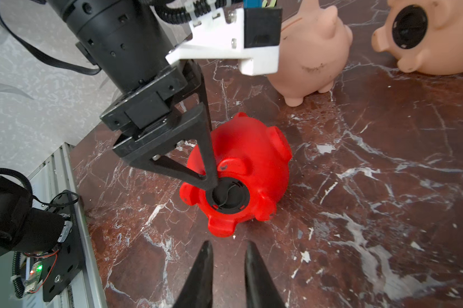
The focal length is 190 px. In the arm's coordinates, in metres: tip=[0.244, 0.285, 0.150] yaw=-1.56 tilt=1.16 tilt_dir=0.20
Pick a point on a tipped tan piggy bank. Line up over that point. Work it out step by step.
Tipped tan piggy bank: pixel (444, 29)
Where the gripper would land: (282, 274)
Offset right in the picture ≈ 0.207 m
Offset up in the picture ≈ 0.182 m
Picture right, in the arm's axes = (cos(yaw), sin(yaw)) = (cos(-1.56), sin(-1.56)) = (0.011, -1.000)
Picture up, in the arm's axes = (-sin(yaw), cos(yaw)) = (1.000, 0.011)
Move = offset right · picture right + offset up · picture up = 0.207 · (0.011, -1.000) + 0.182 · (1.000, 0.011) = (0.184, -0.205) m
Goal = tip + move = (0.244, 0.285) + (0.184, -0.205) = (0.428, 0.080) m
Distance to move = √(0.184² + (-0.205)²) = 0.275 m
Lined up before the move (within 0.02 m)? 0.275 ≥ 0.02, so no
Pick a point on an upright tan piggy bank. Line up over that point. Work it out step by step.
Upright tan piggy bank: pixel (313, 50)
Where the gripper would land: (282, 274)
Offset right in the picture ≈ 0.090 m
Offset up in the picture ≈ 0.209 m
Picture right, in the arm's axes = (cos(yaw), sin(yaw)) = (cos(-1.56), sin(-1.56)) = (0.011, -1.000)
Picture up, in the arm's axes = (-sin(yaw), cos(yaw)) = (1.000, 0.011)
Move = offset right · picture right + offset up · picture up = 0.090 · (0.011, -1.000) + 0.209 · (1.000, 0.011) = (0.210, -0.088) m
Goal = tip + move = (0.244, 0.285) + (0.210, -0.088) = (0.454, 0.197) m
Distance to move = √(0.210² + (-0.088)²) = 0.228 m
Lined up before the move (within 0.02 m)? 0.228 ≥ 0.02, so no
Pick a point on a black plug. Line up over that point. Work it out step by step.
Black plug: pixel (230, 197)
Where the gripper would land: (282, 274)
Offset right in the picture ≈ -0.028 m
Offset up in the picture ≈ 0.057 m
Picture right, in the arm's axes = (cos(yaw), sin(yaw)) = (cos(-1.56), sin(-1.56)) = (0.011, -1.000)
Picture up, in the arm's axes = (-sin(yaw), cos(yaw)) = (1.000, 0.011)
Move = offset right · picture right + offset up · picture up = -0.028 · (0.011, -1.000) + 0.057 · (1.000, 0.011) = (0.057, 0.029) m
Goal = tip + move = (0.244, 0.285) + (0.057, 0.029) = (0.301, 0.314) m
Distance to move = √(0.057² + 0.029²) = 0.064 m
Lined up before the move (within 0.02 m)? 0.064 ≥ 0.02, so no
